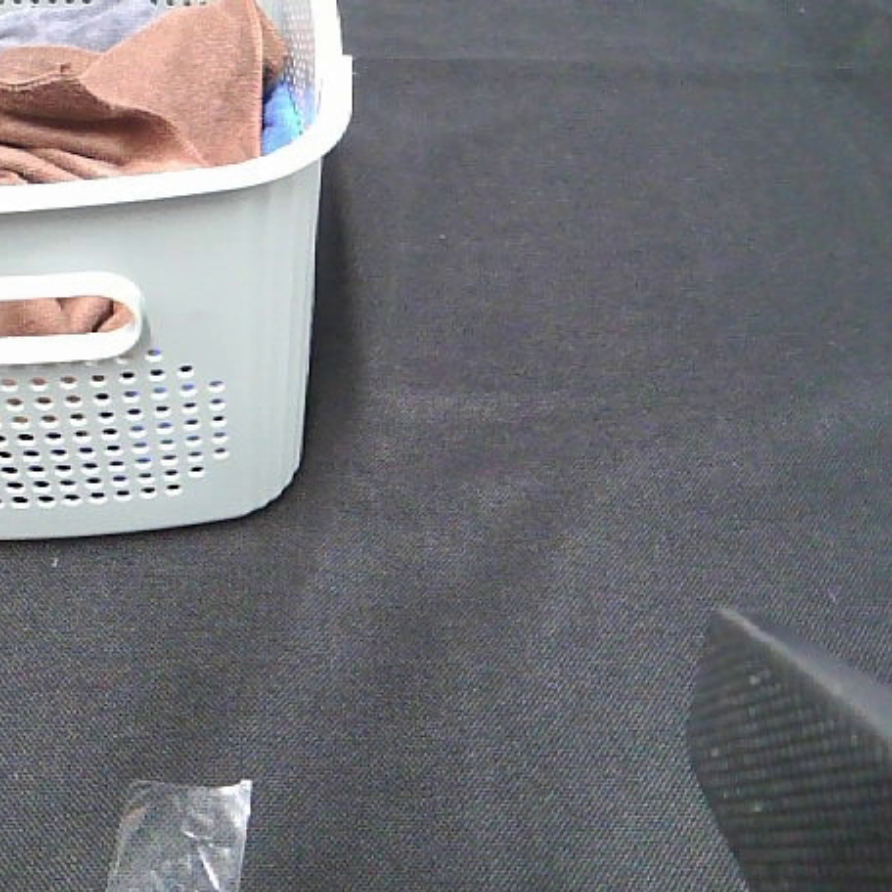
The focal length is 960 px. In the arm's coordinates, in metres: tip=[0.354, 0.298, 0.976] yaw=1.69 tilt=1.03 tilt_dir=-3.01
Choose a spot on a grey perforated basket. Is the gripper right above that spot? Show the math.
Grey perforated basket: at (49, 433)
Going straight down, the gripper lands: below the picture
Error right in the picture ≈ -0.096 m
Error up in the picture ≈ 0.171 m
Picture right, in the arm's axes = (cos(yaw), sin(yaw)) = (cos(1.69), sin(1.69)) = (-0.119, 0.993)
Picture up, in the arm's axes = (-sin(yaw), cos(yaw)) = (-0.993, -0.119)
Move = error right · picture right + error up · picture up = -0.096 · (-0.119, 0.993) + 0.171 · (-0.993, -0.119) = (-0.158, -0.116) m
Target = tip + move = (0.354, 0.298) + (-0.158, -0.116) = (0.196, 0.182) m
Length of the move = √((-0.158)² + (-0.116)²) = 0.196 m
Lined up (within 0.02 m)? 0.196 ≥ 0.02, so no
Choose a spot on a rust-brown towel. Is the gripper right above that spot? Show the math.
Rust-brown towel: at (69, 108)
Going straight down, the gripper lands: below the picture
Error right in the picture ≈ -0.109 m
Error up in the picture ≈ 0.334 m
Picture right, in the arm's axes = (cos(yaw), sin(yaw)) = (cos(1.69), sin(1.69)) = (-0.119, 0.993)
Picture up, in the arm's axes = (-sin(yaw), cos(yaw)) = (-0.993, -0.119)
Move = error right · picture right + error up · picture up = -0.109 · (-0.119, 0.993) + 0.334 · (-0.993, -0.119) = (-0.319, -0.148) m
Target = tip + move = (0.354, 0.298) + (-0.319, -0.148) = (0.035, 0.150) m
Length of the move = √((-0.319)² + (-0.148)²) = 0.352 m
Lined up (within 0.02 m)? 0.352 ≥ 0.02, so no
